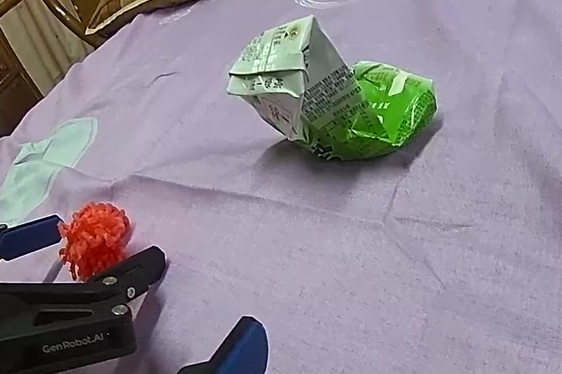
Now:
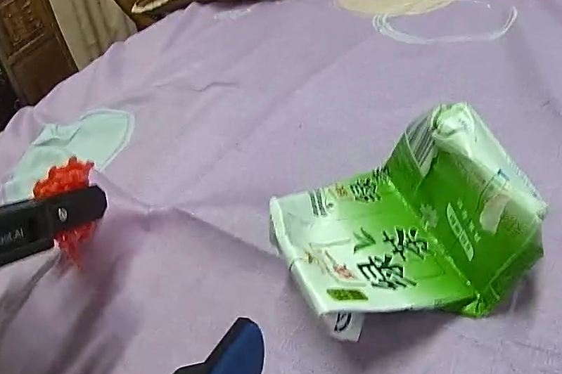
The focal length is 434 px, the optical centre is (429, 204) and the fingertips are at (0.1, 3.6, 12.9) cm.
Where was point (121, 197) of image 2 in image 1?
[89, 181]
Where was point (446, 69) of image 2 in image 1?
[355, 24]
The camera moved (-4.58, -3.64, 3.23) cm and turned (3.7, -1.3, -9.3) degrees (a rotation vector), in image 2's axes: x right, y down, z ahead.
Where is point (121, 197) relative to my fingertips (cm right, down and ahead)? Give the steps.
In image 1: (89, 181)
Lens distortion: too large to triangulate
Depth ≈ 23.1 cm
Right of the camera ≈ -20.1 cm
Down from the camera ≈ -0.4 cm
From the fingertips = (right, down, depth) - fingertips = (-20.1, -0.4, 23.1) - (0.1, 3.6, 12.9) = (-20.2, -4.0, 10.2) cm
If I closed now, would that point be between the fingertips? no
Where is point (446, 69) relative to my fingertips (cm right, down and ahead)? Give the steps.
In image 1: (355, 24)
Lens distortion: too large to triangulate
Depth ≈ 33.1 cm
Right of the camera ≈ 1.4 cm
Down from the camera ≈ -10.6 cm
From the fingertips = (right, down, depth) - fingertips = (1.4, -10.6, 33.1) - (0.1, 3.6, 12.9) = (1.3, -14.2, 20.2) cm
If I closed now, would that point be between the fingertips? no
